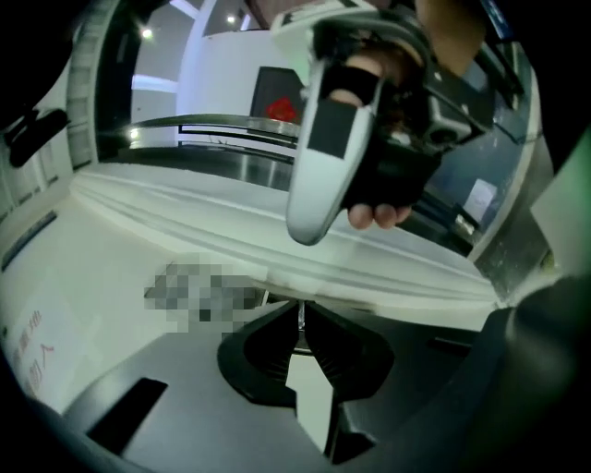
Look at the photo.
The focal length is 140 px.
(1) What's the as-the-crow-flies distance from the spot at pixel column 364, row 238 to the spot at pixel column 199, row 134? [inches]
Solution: The distance is about 22.7 in.
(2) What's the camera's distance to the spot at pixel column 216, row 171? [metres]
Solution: About 0.387 m from the camera.
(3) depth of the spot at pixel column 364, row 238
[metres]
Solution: The spot at pixel column 364, row 238 sits about 0.256 m away.
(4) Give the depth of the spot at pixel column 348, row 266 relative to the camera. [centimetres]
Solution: About 20.9 cm.
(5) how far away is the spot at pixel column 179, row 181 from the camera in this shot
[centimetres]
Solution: The camera is 31.5 cm from the spot at pixel column 179, row 181.
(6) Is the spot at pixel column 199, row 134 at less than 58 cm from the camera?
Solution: Yep
